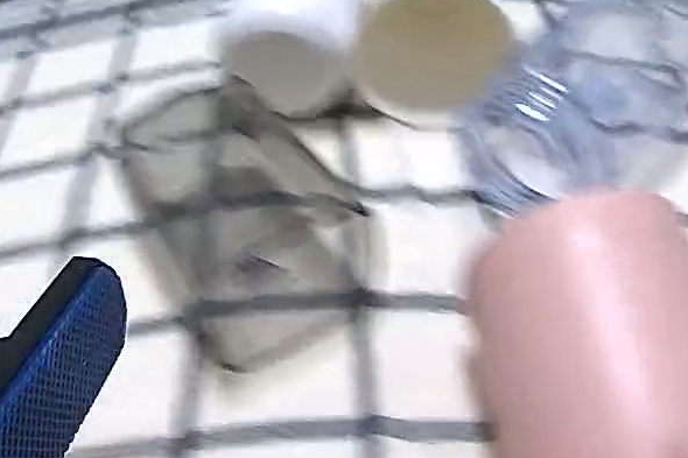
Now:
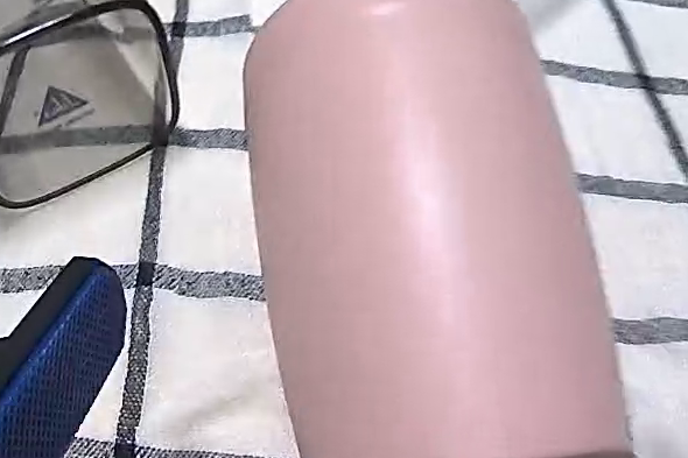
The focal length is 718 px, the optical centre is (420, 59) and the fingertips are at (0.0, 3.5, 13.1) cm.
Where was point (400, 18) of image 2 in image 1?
[601, 241]
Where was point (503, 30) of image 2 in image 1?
[670, 236]
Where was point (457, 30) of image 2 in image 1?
[641, 244]
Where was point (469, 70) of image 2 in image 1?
[651, 276]
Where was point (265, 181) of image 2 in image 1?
[499, 368]
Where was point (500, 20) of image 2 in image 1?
[668, 228]
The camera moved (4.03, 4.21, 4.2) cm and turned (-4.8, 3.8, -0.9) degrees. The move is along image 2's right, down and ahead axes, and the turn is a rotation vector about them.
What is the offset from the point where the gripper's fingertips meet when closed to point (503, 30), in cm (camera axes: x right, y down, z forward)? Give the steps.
Same point in image 1: (670, 236)
Lens distortion: too large to triangulate
Depth ≈ 15.5 cm
Right of the camera = (x - centre x) · depth / focal length = (503 - 420) · 15.5 / 718 = 1.8 cm
Down from the camera = (y - centre y) · depth / focal length = (30 - 59) · 15.5 / 718 = -0.6 cm
Offset = (right, down, depth) - fingertips = (1.8, -0.6, 15.5) - (0.0, 3.5, 13.1) = (1.8, -4.1, 2.4) cm
Would the fingertips close on that exact spot? no
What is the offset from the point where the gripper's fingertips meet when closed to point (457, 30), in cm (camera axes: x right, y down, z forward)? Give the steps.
Same point in image 1: (641, 244)
Lens distortion: too large to triangulate
Depth ≈ 14.7 cm
Right of the camera = (x - centre x) · depth / focal length = (457 - 420) · 14.7 / 718 = 0.8 cm
Down from the camera = (y - centre y) · depth / focal length = (30 - 59) · 14.7 / 718 = -0.6 cm
Offset = (right, down, depth) - fingertips = (0.8, -0.6, 14.7) - (0.0, 3.5, 13.1) = (0.8, -4.1, 1.6) cm
Would the fingertips close on that exact spot? no
